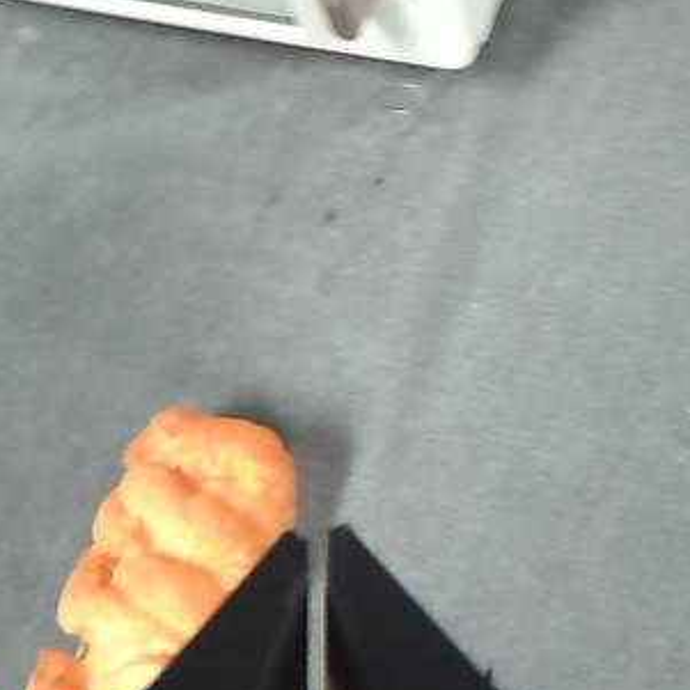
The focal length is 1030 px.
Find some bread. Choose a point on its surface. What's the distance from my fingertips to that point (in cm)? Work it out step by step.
Where the fingertips would meet: pixel (319, 563), depth ~ 12.3 cm
Bread: pixel (161, 571), depth ~ 29.6 cm
Ahead = object depth - fingertip depth = 29.6 - 12.3 = 17.3 cm
Right of the fingertips ~ -4.4 cm
Down from the fingertips ~ 4.4 cm
Distance = sqrt(ahead**2 + right**2 + down**2) = sqrt(17.3**2 + (-4.4)**2 + 4.4**2) = 18.4 cm
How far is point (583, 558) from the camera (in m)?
0.305
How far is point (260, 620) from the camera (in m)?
0.097
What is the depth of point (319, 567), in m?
0.324
